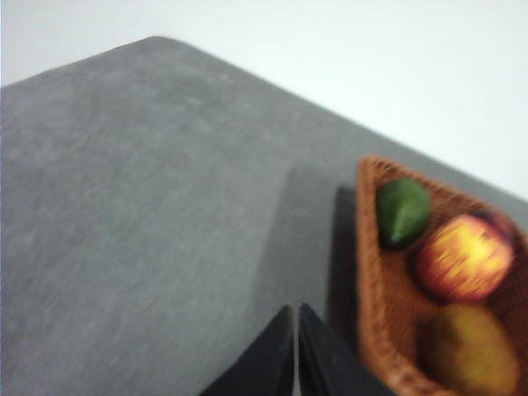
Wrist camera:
[request] Is my hand nearer to the green fruit at x=403, y=210 or to the wicker basket at x=373, y=272?
[reply] wicker basket
[request] Find the depth of the golden fruit at x=471, y=353. (Unit: centimeters) Number only.
[reply] 26.3
[request] Tell me the horizontal and vertical moves to align the end effector with the golden fruit at x=471, y=353. (Unit: centimeters) Number only. Count right and down as positive.
[reply] [11.0, 10.2]
